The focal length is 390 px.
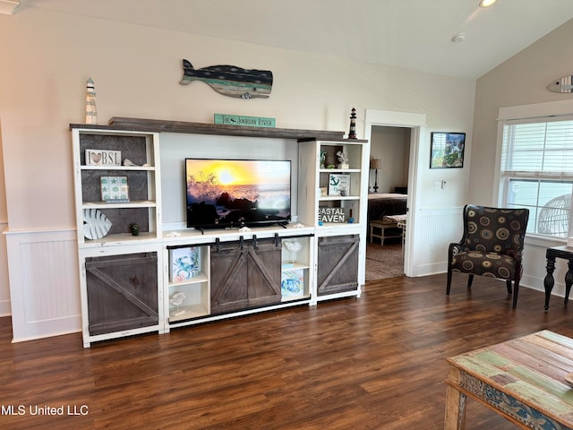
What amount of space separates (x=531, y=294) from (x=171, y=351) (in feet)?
13.8

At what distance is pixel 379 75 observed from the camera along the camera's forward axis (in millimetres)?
4719

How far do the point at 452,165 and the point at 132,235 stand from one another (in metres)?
4.32

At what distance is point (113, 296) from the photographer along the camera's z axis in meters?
3.25

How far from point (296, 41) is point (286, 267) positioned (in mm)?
2365

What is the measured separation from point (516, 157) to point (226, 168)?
3.87 metres

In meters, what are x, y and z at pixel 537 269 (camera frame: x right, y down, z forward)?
(3.18, 0.69, 4.87)

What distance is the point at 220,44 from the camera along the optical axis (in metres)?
3.78

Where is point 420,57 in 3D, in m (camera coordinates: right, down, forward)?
(1.63, -1.92, 4.70)

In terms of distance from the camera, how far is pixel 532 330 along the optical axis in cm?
364

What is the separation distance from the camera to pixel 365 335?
3.46 m

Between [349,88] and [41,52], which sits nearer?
[41,52]

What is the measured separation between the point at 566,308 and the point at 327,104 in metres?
3.46

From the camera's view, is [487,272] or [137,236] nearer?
[137,236]

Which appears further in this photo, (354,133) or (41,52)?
(354,133)

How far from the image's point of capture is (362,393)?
258cm

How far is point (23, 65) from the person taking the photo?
3.13m

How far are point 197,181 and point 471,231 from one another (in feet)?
11.0

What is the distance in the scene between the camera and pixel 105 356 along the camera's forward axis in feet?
9.90

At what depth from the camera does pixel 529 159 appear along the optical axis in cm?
495

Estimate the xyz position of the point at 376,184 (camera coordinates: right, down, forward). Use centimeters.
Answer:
(233, -78, 997)
